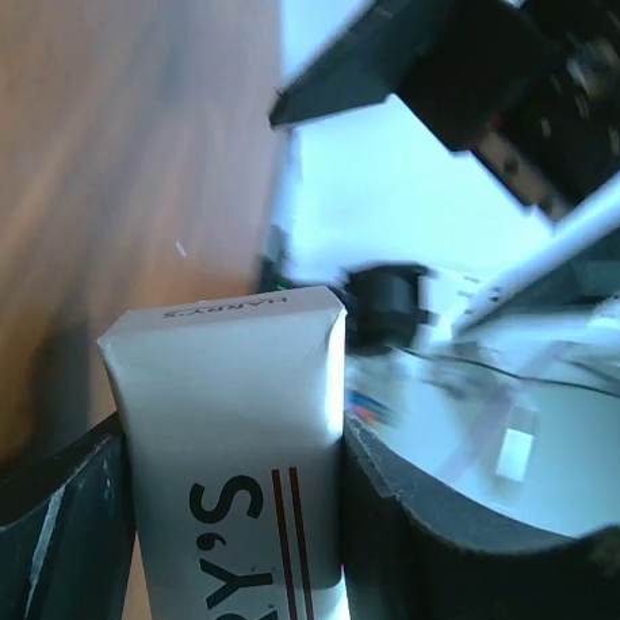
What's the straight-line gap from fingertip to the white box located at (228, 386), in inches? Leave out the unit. 1.5
